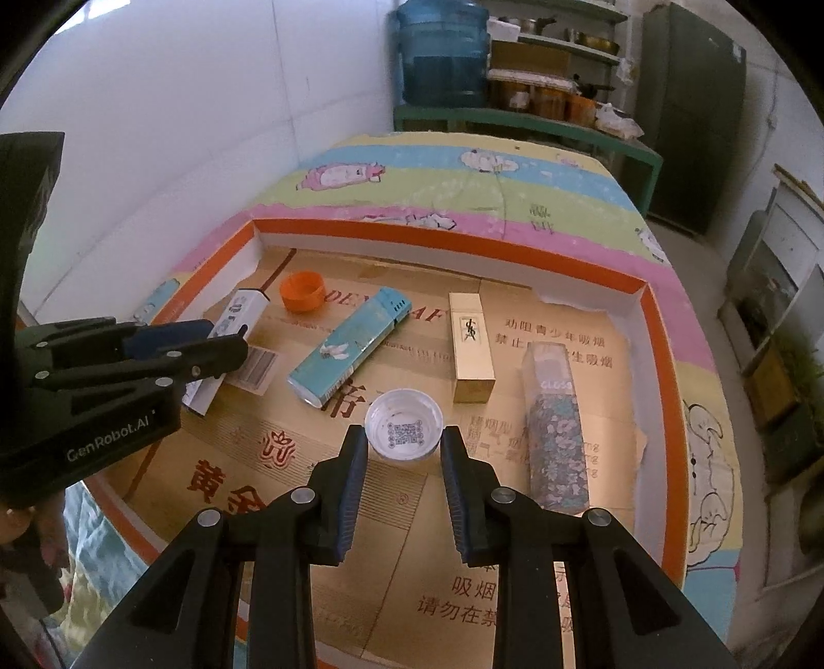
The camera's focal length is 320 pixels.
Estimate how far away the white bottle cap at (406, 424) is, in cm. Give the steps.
True size ≈ 3.1 cm
Opposite edges: (364, 424), (443, 424)
Apparent size = 443 - 364 = 79 px
Distance from the camera = focal length × true size / apparent size = 320 × 3.1 / 79 = 12.6 cm
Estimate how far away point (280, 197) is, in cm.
33.0
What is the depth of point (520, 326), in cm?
17.5
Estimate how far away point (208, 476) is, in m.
0.128
